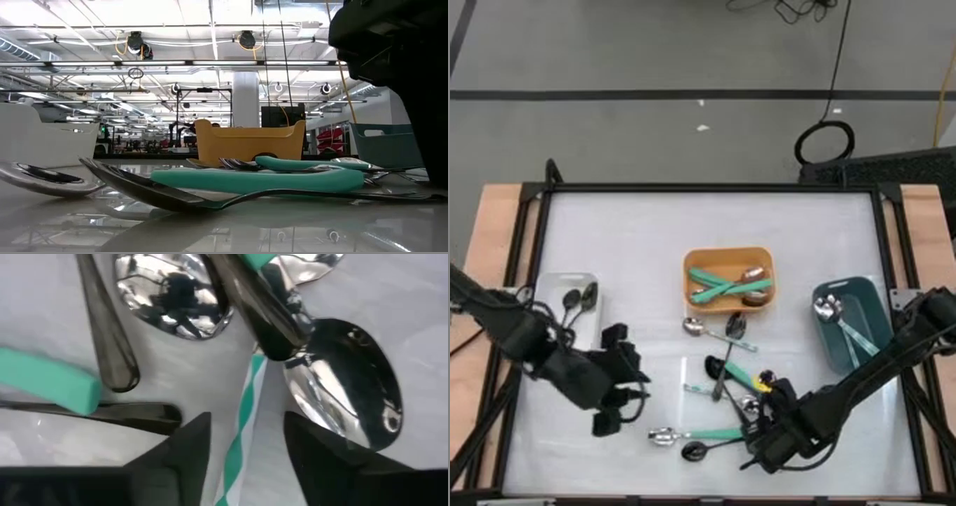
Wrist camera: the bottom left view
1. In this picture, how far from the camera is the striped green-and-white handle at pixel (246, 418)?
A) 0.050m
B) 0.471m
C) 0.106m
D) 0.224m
C
